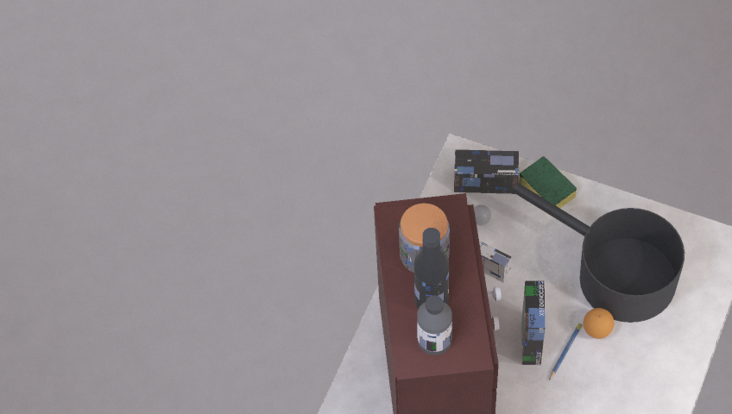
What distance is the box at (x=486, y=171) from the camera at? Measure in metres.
3.67 m.

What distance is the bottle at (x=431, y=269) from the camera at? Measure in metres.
3.04 m.

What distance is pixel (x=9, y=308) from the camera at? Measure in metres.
4.44 m.

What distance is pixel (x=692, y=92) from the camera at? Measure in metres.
4.70 m.

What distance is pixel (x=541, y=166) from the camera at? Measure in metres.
3.71 m.

